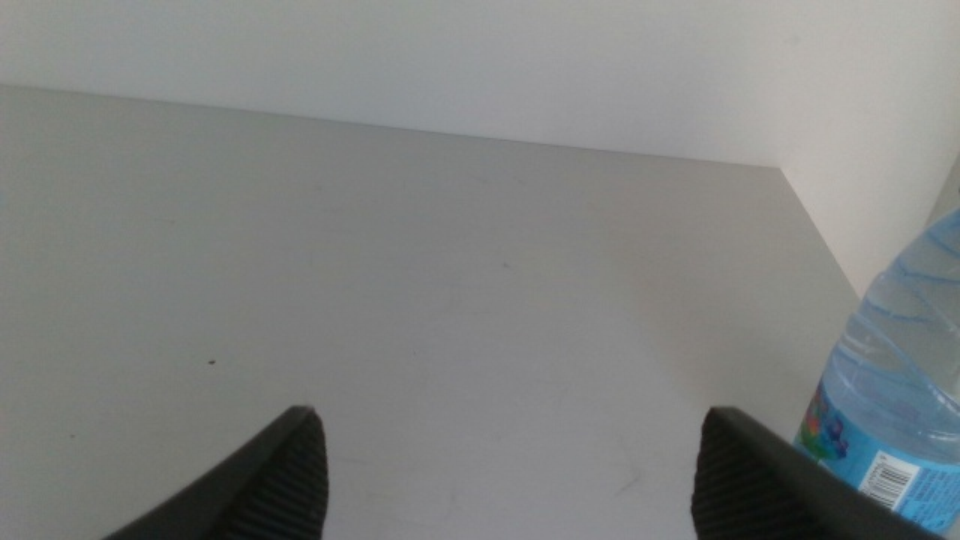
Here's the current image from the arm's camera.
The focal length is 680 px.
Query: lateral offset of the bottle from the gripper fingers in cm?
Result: right 13.7
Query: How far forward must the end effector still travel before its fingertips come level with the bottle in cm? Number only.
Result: 11.2
